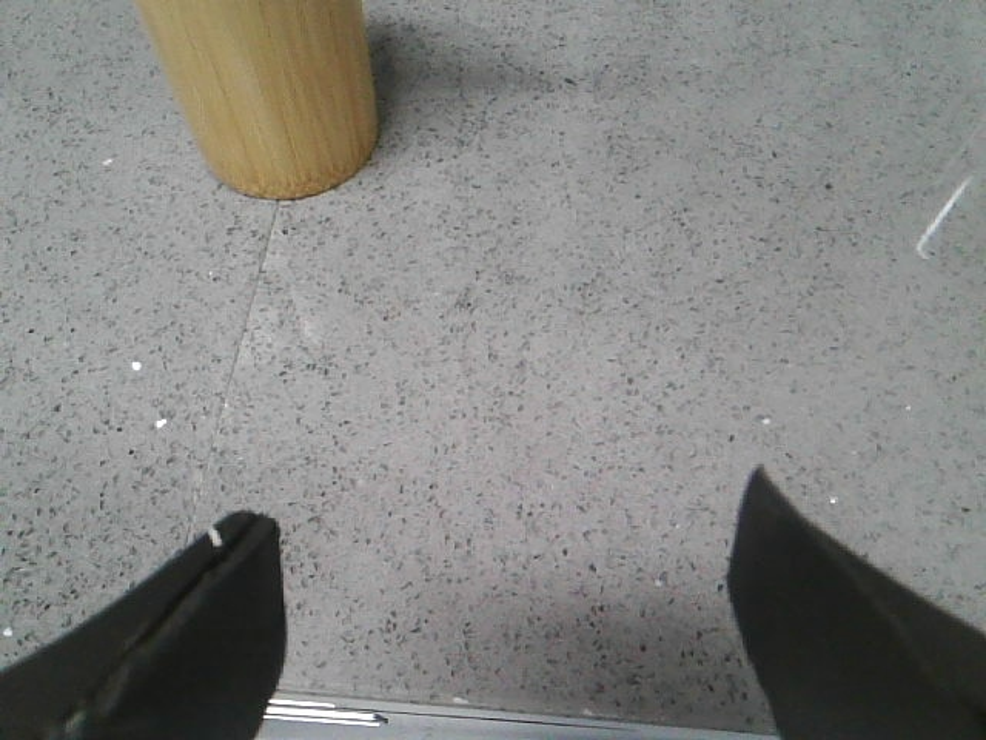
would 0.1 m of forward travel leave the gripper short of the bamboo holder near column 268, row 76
yes

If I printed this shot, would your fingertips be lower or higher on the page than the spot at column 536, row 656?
higher

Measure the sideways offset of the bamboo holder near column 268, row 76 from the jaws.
left 3.3 in

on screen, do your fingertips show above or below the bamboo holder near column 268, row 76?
below

